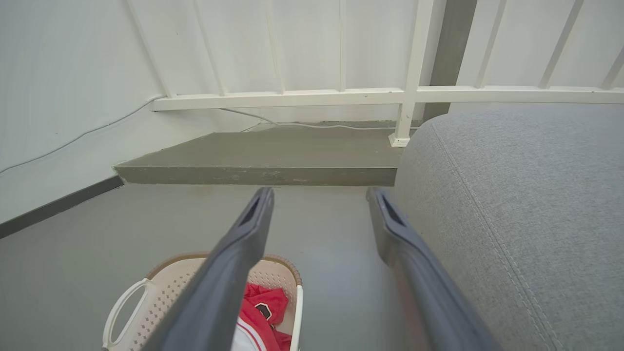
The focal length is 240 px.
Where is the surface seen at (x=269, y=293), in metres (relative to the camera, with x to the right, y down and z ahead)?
(-0.081, 0.229, 0.454)

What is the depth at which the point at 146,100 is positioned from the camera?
2.641ft

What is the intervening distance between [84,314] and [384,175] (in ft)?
2.723

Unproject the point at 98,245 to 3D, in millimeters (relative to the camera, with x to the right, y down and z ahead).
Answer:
(-605, 204, 655)

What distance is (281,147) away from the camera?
86.5cm

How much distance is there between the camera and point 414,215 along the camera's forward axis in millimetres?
374

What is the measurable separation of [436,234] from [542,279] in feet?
0.390

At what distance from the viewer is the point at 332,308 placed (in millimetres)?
482

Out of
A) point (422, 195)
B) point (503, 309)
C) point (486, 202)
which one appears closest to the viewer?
point (503, 309)

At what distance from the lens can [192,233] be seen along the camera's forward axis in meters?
0.668

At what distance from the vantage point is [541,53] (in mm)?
660

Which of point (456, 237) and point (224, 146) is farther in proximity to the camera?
point (224, 146)

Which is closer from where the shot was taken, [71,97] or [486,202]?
[486,202]

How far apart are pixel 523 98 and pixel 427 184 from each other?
1.999 ft

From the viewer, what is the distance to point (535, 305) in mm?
175

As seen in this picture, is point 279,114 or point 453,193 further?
point 279,114

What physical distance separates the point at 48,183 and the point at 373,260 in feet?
3.368

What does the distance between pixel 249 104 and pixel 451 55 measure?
2.335ft

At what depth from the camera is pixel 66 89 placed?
2.176 ft

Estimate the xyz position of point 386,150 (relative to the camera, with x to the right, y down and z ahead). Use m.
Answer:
(0.250, -0.076, 0.800)

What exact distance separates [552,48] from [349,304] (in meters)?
0.890

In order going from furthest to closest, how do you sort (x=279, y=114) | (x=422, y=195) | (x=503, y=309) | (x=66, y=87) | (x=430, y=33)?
(x=279, y=114) → (x=430, y=33) → (x=66, y=87) → (x=422, y=195) → (x=503, y=309)

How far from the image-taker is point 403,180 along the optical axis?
461 millimetres
